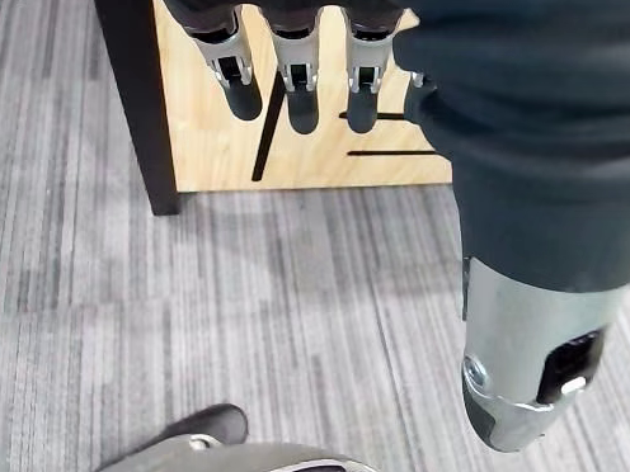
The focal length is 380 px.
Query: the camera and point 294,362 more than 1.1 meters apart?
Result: No.
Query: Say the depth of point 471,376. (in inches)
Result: 3.9 inches.
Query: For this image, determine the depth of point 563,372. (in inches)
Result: 3.5 inches.
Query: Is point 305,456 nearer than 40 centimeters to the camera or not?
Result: Yes.
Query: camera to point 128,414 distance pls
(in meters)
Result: 0.597 meters.
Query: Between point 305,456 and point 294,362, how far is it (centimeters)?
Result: 46.3 centimeters.
